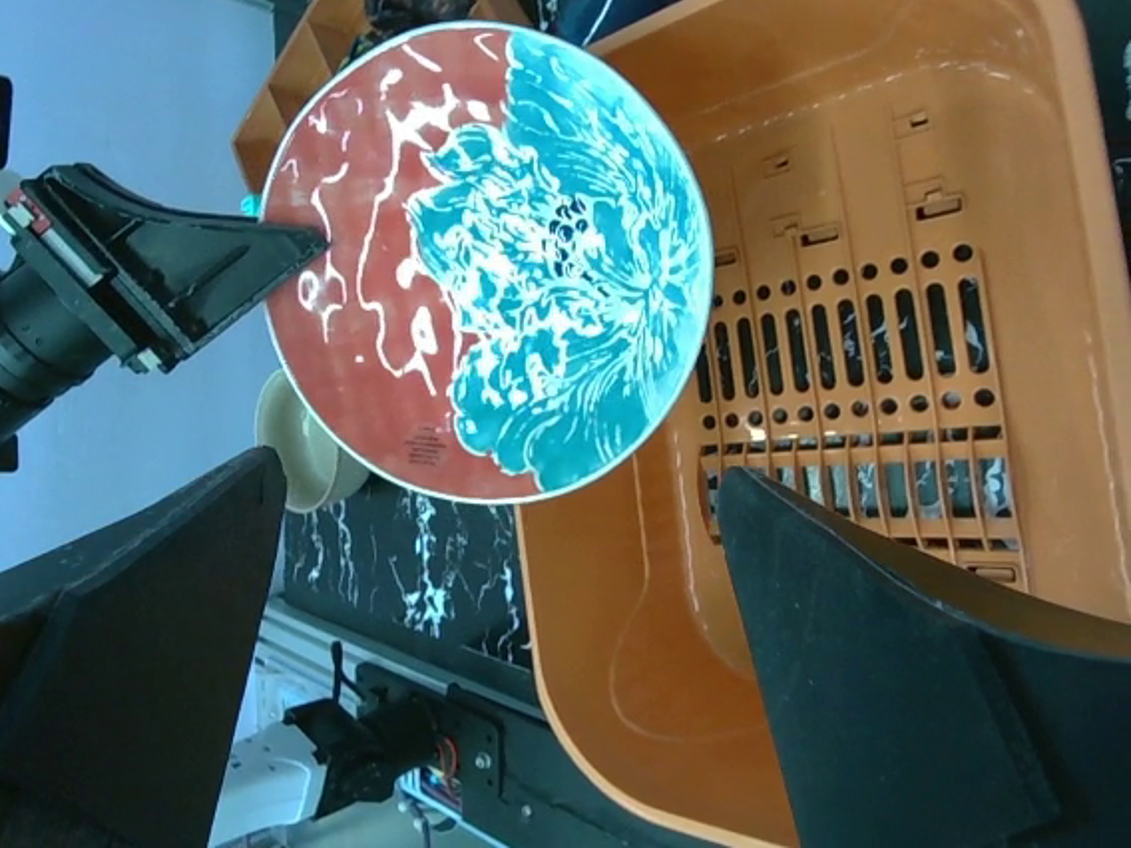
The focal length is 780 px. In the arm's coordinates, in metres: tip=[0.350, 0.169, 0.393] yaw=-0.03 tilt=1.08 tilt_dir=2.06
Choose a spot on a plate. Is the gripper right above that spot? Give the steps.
Plate: at (490, 335)
Where the gripper would land: (957, 411)
Error right in the image ≈ -0.155 m
Error up in the image ≈ 0.040 m
Image right, in the arm's axes = (cos(yaw), sin(yaw)) = (cos(-0.03), sin(-0.03)) = (1.000, -0.030)
Image up, in the arm's axes = (-sin(yaw), cos(yaw)) = (0.030, 1.000)
Move = error right · image right + error up · image up = -0.155 · (1.000, -0.030) + 0.040 · (0.030, 1.000) = (-0.154, 0.045) m
Goal = tip + move = (0.350, 0.169) + (-0.154, 0.045) = (0.196, 0.214) m
Length of the move = √((-0.154)² + 0.045²) = 0.160 m
Lined up (within 0.02 m)? 0.160 ≥ 0.02, so no
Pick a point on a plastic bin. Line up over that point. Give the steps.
Plastic bin: at (877, 96)
Where the gripper would land: (957, 411)
Error right in the image ≈ -0.033 m
Error up in the image ≈ 0.172 m
Image right, in the arm's axes = (cos(yaw), sin(yaw)) = (cos(-0.03), sin(-0.03)) = (1.000, -0.030)
Image up, in the arm's axes = (-sin(yaw), cos(yaw)) = (0.030, 1.000)
Move = error right · image right + error up · image up = -0.033 · (1.000, -0.030) + 0.172 · (0.030, 1.000) = (-0.028, 0.173) m
Goal = tip + move = (0.350, 0.169) + (-0.028, 0.173) = (0.322, 0.342) m
Length of the move = √((-0.028)² + 0.173²) = 0.175 m
Lined up before the move (within 0.02 m)? 0.175 ≥ 0.02, so no
